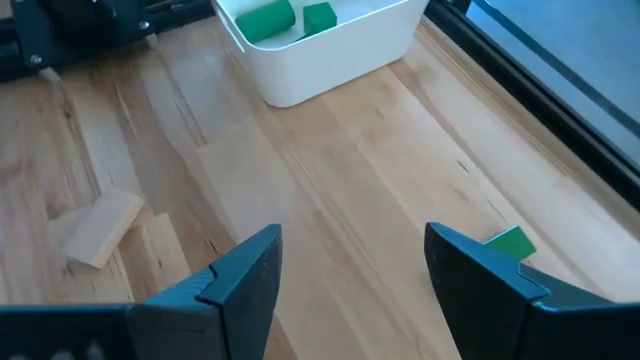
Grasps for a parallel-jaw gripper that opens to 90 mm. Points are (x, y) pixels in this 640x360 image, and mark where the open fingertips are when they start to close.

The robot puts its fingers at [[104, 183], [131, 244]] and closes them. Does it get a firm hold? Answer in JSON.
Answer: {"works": false, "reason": "slips"}

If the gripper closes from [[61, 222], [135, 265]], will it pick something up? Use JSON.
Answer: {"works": true}

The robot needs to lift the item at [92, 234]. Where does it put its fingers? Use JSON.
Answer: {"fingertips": [[80, 218], [137, 236]]}

